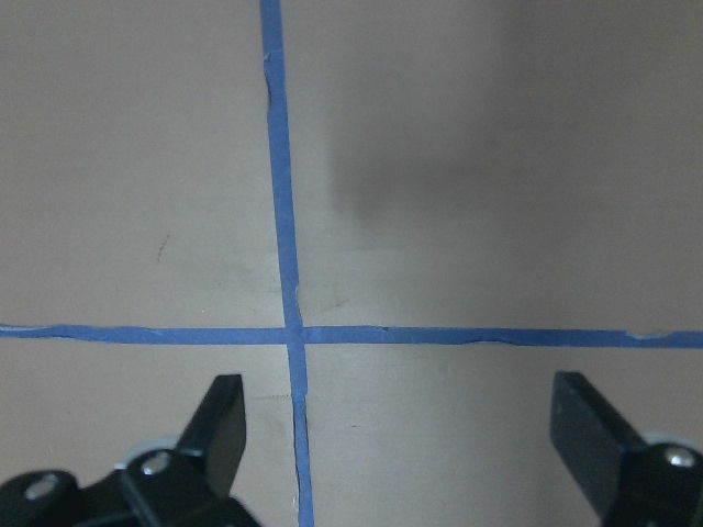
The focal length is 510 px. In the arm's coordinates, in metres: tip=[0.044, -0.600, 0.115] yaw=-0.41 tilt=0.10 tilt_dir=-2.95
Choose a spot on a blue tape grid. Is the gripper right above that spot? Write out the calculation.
Blue tape grid: pixel (293, 335)
Going straight down, the gripper lands at: (405, 277)
Gap right in the image ≈ -0.062 m
Gap up in the image ≈ -0.035 m
Image right, in the arm's axes = (cos(yaw), sin(yaw)) = (cos(-0.41), sin(-0.41)) = (0.917, -0.399)
Image up, in the arm's axes = (-sin(yaw), cos(yaw)) = (0.399, 0.917)
Move = gap right × image right + gap up × image up = -0.062 × (0.917, -0.399) + (-0.035) × (0.399, 0.917) = (-0.071, -0.007) m
Goal = tip + move = (0.044, -0.600) + (-0.071, -0.007) = (-0.027, -0.607) m
Length of the move = √((-0.071)² + (-0.007)²) = 0.071 m
Lined up (within 0.02 m)? 0.071 ≥ 0.02, so no
